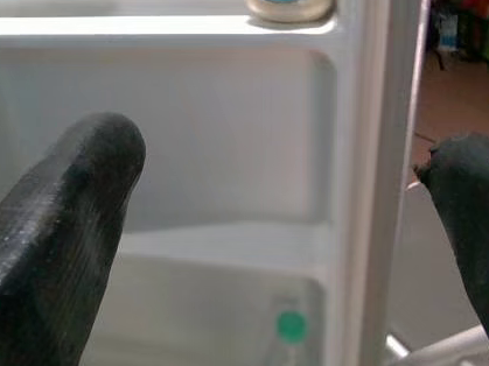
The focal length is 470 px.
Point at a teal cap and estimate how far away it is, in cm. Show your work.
Pixel: (292, 324)
Edge pixels: (277, 326), (306, 326)
Size in the image = 306 - 277 = 29 px
Real size ≈ 2.8 cm
Distance = focal length × real size / size in the image = 470 × 2.8 / 29 = 45.4 cm
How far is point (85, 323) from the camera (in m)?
0.072
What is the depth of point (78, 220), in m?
0.068
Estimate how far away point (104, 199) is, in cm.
7.9
